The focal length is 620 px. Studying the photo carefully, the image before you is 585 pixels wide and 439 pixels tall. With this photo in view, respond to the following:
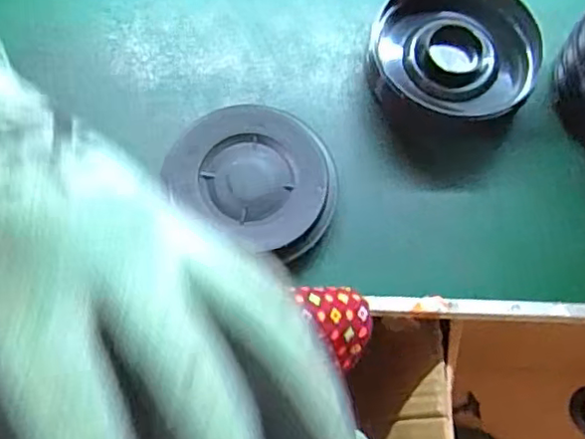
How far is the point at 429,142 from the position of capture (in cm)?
48.2

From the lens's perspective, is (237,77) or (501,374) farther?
(501,374)

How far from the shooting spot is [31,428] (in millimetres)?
86

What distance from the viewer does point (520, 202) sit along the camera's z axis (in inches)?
18.54

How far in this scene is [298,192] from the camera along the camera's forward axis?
0.433 m

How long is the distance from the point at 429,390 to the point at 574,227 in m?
0.162

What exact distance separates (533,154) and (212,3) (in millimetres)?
279

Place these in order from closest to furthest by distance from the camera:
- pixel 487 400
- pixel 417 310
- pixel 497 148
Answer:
pixel 417 310 < pixel 497 148 < pixel 487 400

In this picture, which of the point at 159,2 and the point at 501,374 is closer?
the point at 159,2

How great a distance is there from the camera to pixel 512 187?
18.59 inches

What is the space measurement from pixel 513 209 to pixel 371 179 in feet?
0.352

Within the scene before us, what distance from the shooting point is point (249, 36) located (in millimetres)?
498

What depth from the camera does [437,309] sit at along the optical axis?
0.434 m

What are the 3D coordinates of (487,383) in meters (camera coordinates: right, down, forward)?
(0.243, 0.205, 0.797)

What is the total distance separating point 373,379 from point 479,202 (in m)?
0.153

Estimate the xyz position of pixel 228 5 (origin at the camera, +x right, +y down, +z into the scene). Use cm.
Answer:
(-5.2, -17.5, 50.7)

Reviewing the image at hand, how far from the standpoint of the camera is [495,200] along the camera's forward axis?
1.543ft

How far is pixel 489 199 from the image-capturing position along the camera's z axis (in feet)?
1.541

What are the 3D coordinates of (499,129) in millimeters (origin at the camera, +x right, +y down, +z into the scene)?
(157, -68, 480)

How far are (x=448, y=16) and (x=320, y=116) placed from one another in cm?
12.3

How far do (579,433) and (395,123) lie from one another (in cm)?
54.6

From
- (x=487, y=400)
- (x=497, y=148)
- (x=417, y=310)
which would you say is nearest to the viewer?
(x=417, y=310)

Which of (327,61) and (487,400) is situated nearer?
(327,61)
